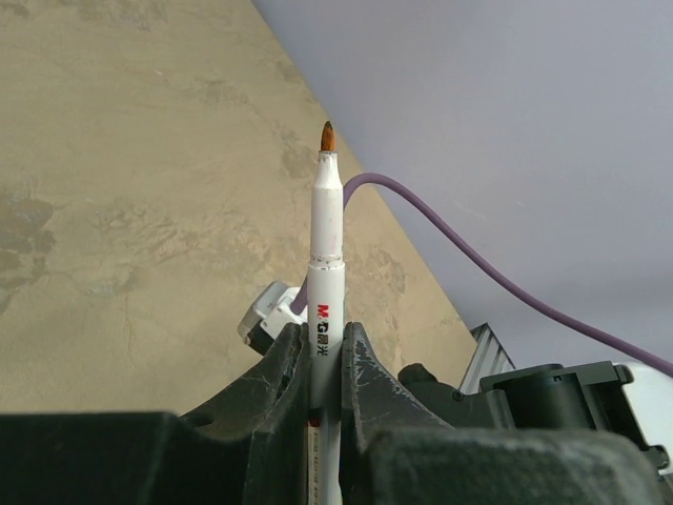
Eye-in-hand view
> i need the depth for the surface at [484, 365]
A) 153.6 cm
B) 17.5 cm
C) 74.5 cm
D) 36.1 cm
C
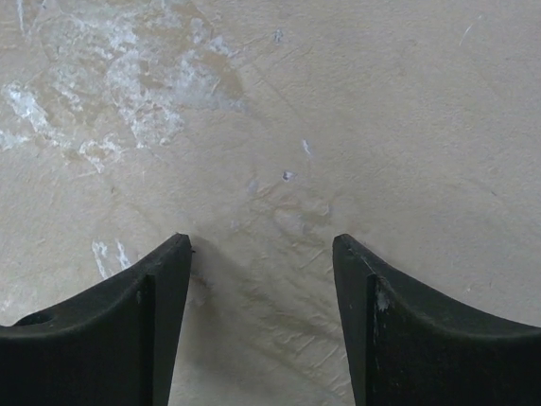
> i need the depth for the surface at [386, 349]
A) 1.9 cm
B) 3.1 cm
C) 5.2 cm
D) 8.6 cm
D
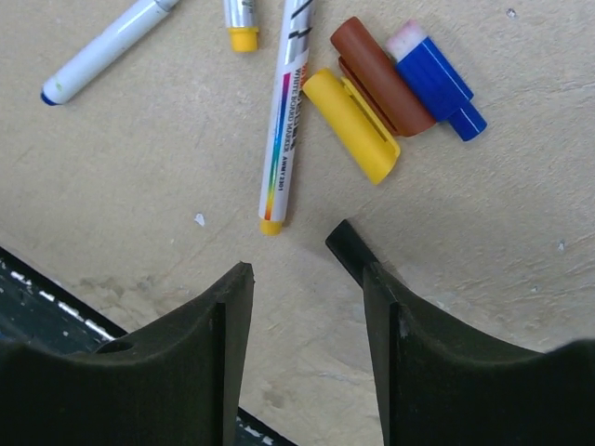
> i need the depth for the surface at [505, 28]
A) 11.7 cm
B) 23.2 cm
A
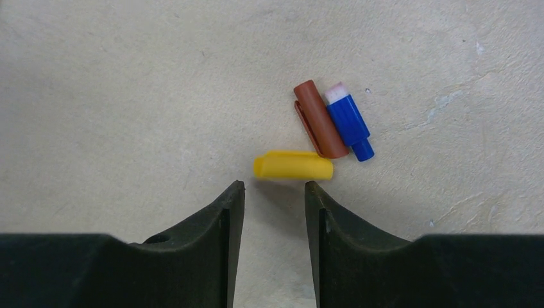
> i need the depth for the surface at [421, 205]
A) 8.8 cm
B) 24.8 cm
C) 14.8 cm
C
